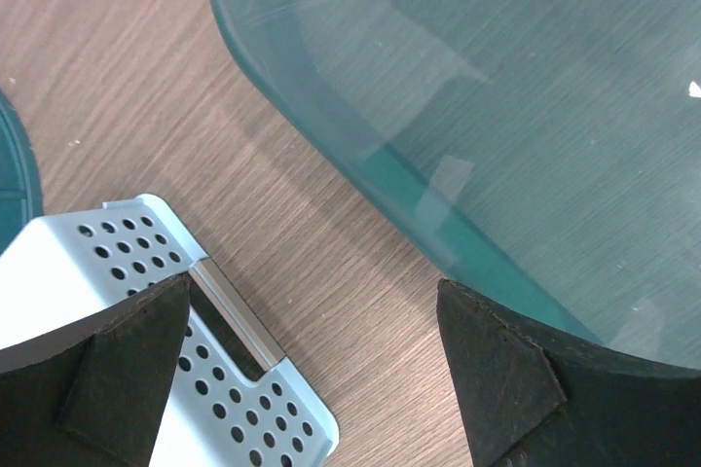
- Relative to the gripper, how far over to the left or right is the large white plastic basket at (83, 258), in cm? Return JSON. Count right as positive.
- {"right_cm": -11.4}
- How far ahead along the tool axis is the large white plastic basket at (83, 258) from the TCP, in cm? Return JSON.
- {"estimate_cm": 4.2}
